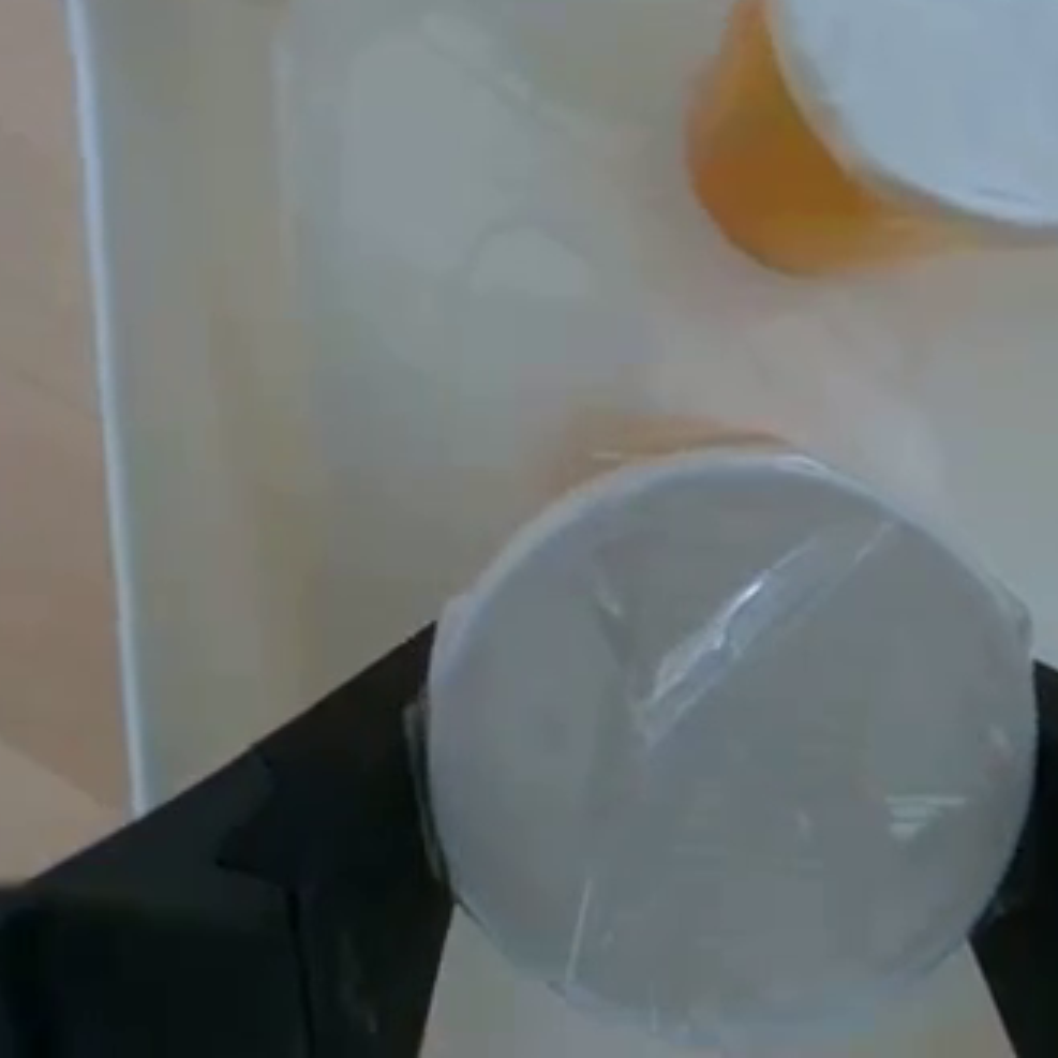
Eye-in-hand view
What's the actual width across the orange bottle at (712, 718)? Roughly 45 millimetres.
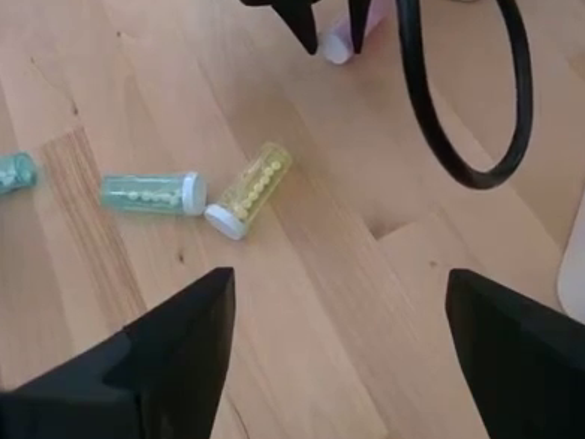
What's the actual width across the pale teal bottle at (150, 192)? Roughly 24 millimetres.
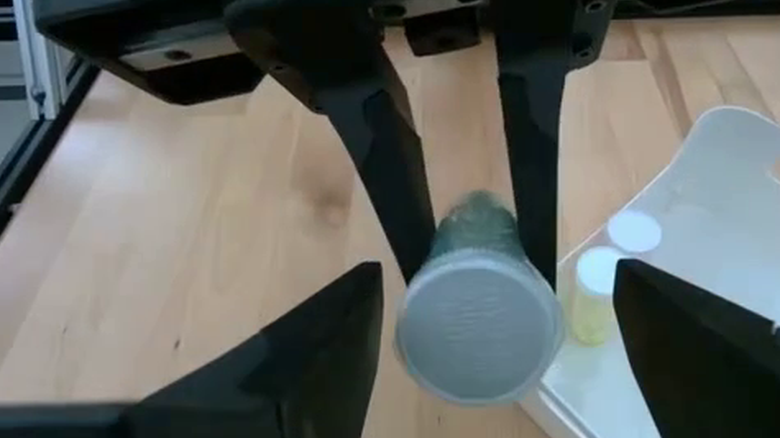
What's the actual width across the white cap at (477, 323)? Roughly 28 millimetres.
